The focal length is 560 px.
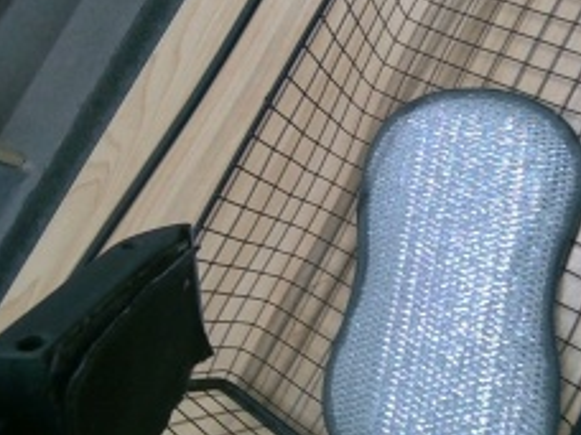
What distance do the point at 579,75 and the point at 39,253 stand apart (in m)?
0.331

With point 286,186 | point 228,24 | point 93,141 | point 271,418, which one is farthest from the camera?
point 93,141

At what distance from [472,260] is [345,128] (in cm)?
10.1

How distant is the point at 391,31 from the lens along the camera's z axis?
0.275 metres

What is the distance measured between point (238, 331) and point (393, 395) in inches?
3.82

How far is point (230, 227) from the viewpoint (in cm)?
30.0

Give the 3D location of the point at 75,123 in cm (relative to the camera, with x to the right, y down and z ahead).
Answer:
(-44.2, -19.8, 125.5)

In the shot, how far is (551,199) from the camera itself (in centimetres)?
20.5

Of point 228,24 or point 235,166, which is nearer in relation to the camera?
point 235,166

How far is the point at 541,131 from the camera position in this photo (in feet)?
0.693

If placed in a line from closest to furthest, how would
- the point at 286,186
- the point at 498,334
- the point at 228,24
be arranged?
the point at 498,334
the point at 286,186
the point at 228,24

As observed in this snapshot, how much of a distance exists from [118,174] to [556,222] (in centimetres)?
26.1

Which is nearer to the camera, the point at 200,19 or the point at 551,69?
the point at 551,69

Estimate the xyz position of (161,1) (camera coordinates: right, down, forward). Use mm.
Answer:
(-270, -466, 1251)

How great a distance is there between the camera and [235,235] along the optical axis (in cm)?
29.7

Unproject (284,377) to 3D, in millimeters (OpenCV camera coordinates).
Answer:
(-2, 76, 268)

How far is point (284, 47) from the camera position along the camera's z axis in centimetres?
31.1

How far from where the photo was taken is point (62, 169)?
1246mm

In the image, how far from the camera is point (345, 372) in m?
0.226

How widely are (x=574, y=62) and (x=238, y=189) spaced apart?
17.7cm

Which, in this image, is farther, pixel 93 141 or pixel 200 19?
pixel 93 141

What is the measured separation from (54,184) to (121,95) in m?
0.232

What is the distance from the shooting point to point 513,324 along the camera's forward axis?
0.201 metres
